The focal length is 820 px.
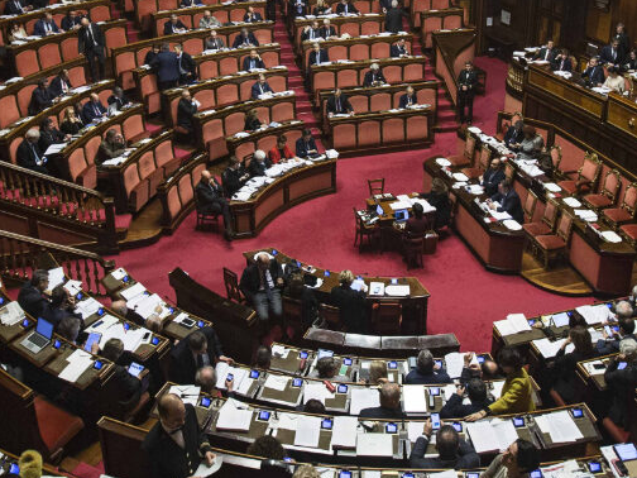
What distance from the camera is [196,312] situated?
333 inches

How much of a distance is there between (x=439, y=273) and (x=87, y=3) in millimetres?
8061

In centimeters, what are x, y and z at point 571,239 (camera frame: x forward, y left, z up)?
(1021, -322, -1)

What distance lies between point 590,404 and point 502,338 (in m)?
1.05

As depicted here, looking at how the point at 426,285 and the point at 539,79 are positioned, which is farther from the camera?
the point at 539,79

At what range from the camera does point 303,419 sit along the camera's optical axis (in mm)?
6289

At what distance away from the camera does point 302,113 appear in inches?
578

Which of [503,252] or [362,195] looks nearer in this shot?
[503,252]

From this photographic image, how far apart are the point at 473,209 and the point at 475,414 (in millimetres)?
4793

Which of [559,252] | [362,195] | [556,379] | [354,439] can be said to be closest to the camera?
[354,439]

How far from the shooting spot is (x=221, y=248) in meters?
10.9

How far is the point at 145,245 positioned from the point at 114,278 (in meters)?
2.61

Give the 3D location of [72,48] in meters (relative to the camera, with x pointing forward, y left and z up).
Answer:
(12.89, 3.82, 2.97)

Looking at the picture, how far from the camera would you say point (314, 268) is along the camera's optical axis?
9.26m

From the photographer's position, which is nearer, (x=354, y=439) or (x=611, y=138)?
(x=354, y=439)

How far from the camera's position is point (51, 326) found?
23.7 ft

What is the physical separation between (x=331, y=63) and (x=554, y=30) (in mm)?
5798

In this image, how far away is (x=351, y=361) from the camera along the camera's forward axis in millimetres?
7268

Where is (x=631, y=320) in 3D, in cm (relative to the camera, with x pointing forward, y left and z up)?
(748, -291, -76)

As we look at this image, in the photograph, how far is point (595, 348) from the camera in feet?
23.8

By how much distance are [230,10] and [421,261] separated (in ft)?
23.4

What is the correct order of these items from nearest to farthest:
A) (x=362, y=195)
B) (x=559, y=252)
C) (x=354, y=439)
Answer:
(x=354, y=439)
(x=559, y=252)
(x=362, y=195)

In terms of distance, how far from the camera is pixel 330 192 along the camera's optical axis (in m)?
12.6
